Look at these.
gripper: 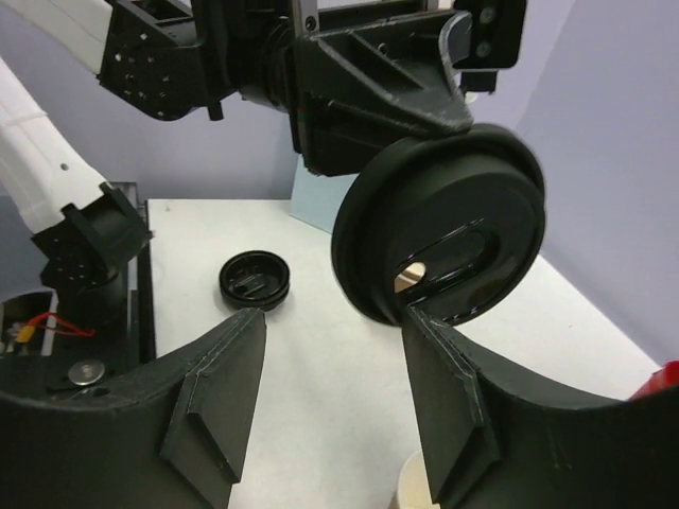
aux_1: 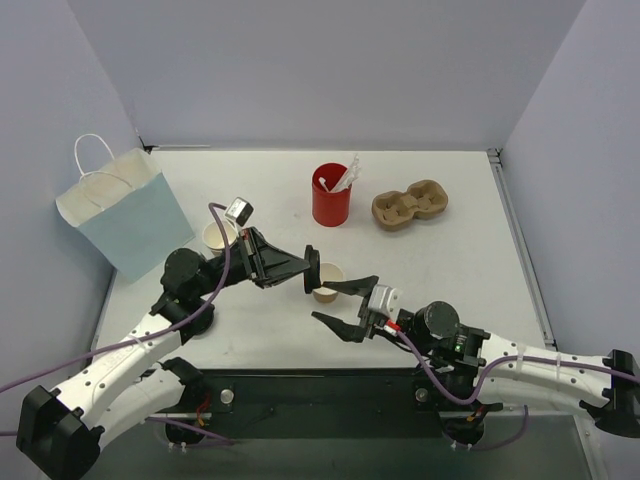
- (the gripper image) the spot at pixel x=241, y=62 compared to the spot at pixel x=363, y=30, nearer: spot at pixel x=363, y=30
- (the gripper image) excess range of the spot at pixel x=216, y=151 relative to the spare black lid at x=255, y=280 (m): 0.172
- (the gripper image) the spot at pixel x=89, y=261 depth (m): 0.380
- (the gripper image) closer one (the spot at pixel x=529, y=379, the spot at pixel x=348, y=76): spot at pixel x=529, y=379
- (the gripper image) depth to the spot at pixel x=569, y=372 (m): 0.574
